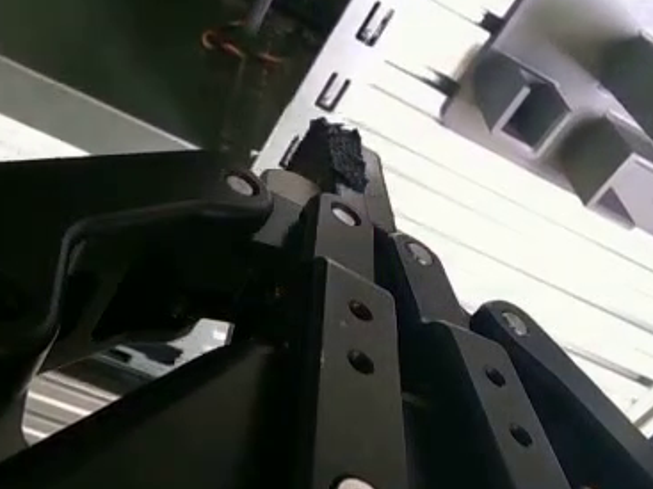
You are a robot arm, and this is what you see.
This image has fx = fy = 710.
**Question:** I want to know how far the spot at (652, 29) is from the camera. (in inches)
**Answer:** The depth is 13.7 inches.

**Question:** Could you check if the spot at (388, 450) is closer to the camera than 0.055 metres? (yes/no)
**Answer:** No.

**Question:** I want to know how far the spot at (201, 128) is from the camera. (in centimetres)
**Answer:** Approximately 22.6 centimetres.

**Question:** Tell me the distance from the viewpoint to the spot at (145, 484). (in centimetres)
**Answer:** Close to 6.5 centimetres.

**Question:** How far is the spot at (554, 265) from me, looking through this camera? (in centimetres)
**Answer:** 44.3 centimetres or so.

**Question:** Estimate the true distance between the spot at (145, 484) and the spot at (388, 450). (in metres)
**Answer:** It comes to 0.024 metres.

